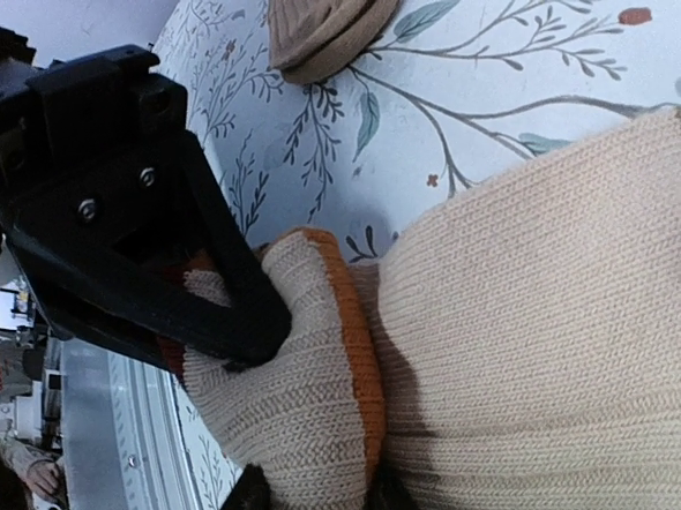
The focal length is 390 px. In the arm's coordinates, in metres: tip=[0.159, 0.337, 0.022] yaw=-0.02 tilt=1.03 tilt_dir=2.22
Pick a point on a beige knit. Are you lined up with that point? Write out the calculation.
Beige knit: at (525, 322)
Spot straight below the gripper: (336, 471)
Error right in the image ~ 0.054 m
Error up in the image ~ 0.033 m
Image right, in the arm's axes = (cos(yaw), sin(yaw)) = (cos(-0.02), sin(-0.02)) = (1.000, -0.020)
Image up, in the arm's axes = (-sin(yaw), cos(yaw)) = (0.020, 1.000)
Move = error right * image right + error up * image up = 0.054 * (1.000, -0.020) + 0.033 * (0.020, 1.000) = (0.055, 0.032) m
Target = tip + move = (0.159, 0.337) + (0.055, 0.032) = (0.214, 0.369) m
Distance to move = sqrt(0.055**2 + 0.032**2) = 0.064 m
Lined up (within 0.02 m)? 0.064 >= 0.02, so no
